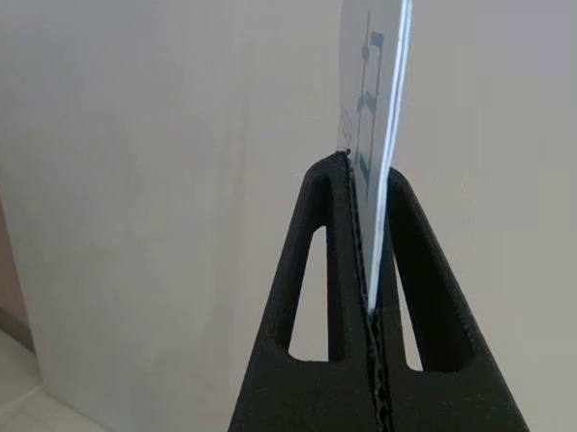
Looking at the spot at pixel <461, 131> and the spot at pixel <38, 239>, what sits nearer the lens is the spot at pixel <461, 131>.
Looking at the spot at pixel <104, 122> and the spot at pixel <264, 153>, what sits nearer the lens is the spot at pixel <264, 153>.
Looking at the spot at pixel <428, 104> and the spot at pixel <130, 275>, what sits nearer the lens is the spot at pixel <428, 104>.
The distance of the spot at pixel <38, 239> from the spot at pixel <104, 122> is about 23 cm.
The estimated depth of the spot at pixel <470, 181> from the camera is 34 cm.
